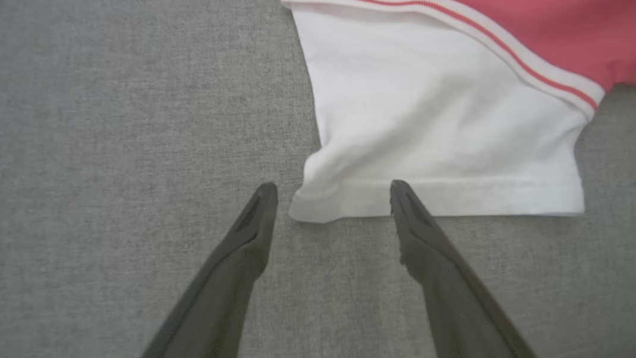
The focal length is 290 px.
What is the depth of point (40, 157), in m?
0.111
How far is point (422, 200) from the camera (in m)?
0.123
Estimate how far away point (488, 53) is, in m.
0.127
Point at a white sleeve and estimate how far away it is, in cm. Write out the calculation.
Pixel: (440, 116)
Endpoints: (439, 22), (441, 216)
Span in the image = sqrt((441 - 439)**2 + (216 - 22)**2) = 194 px
Actual span ~ 8.7 cm
Distance = focal length * actual span / span in the image = 290 * 8.7 / 194 = 13.0 cm
